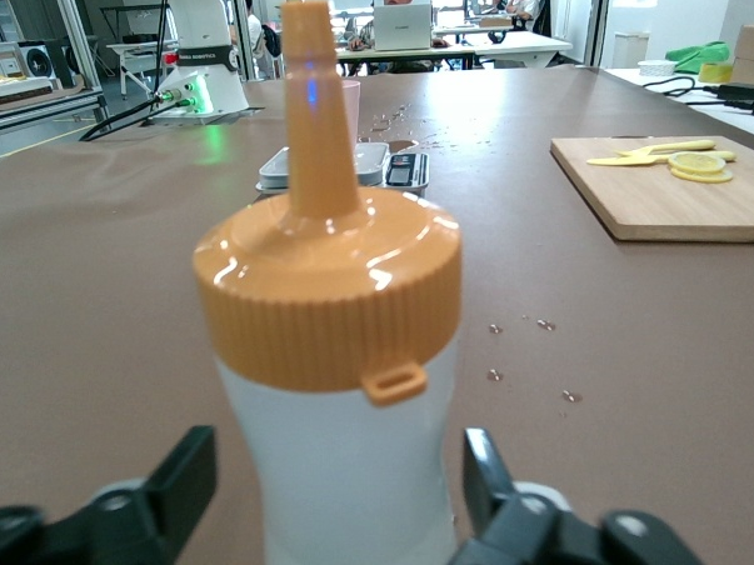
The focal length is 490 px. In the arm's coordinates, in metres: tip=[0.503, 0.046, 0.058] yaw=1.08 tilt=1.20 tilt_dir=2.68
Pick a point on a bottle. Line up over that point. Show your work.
Bottle: pixel (329, 283)
Going straight down, the gripper lands at: (360, 558)
Error right in the image ≈ 0.010 m, after correcting for the viewing angle (in raw pixels, the point is left of the landing spot)
Error up in the image ≈ -0.053 m, after correcting for the viewing angle (in raw pixels, the point is above the landing spot)
Image right, in the arm's axes = (cos(yaw), sin(yaw)) = (cos(1.08), sin(1.08)) = (0.471, 0.882)
Image up, in the arm's axes = (-sin(yaw), cos(yaw)) = (-0.882, 0.471)
Move = error right · image right + error up · image up = 0.010 · (0.471, 0.882) + (-0.053) · (-0.882, 0.471) = (0.051, -0.016) m
Target = tip + move = (0.503, 0.046) + (0.051, -0.016) = (0.554, 0.030) m
Distance to move = √(0.051² + (-0.016)²) = 0.053 m
Lined up already (within 0.02 m)? 0.053 ≥ 0.02, so no
